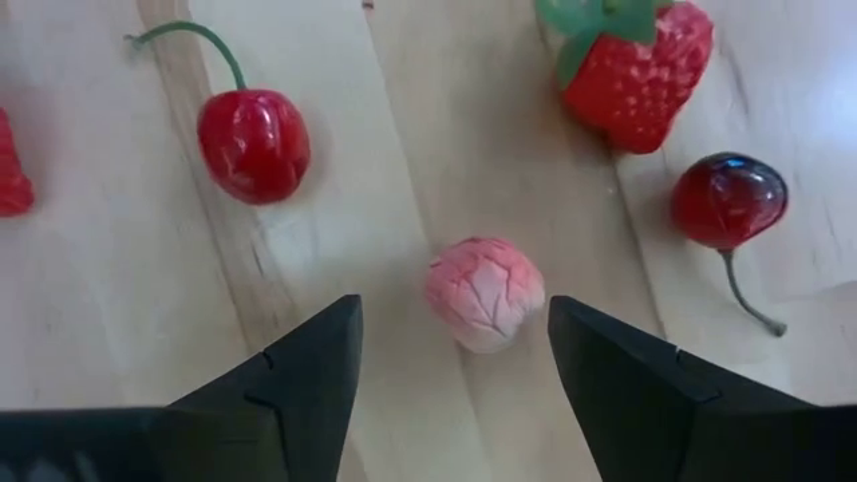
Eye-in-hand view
gripper opening for the pink berry located at column 485, row 291 - 1.0 inches.
sensor-to-strawberry located at column 636, row 67 distance - 3.5 inches.
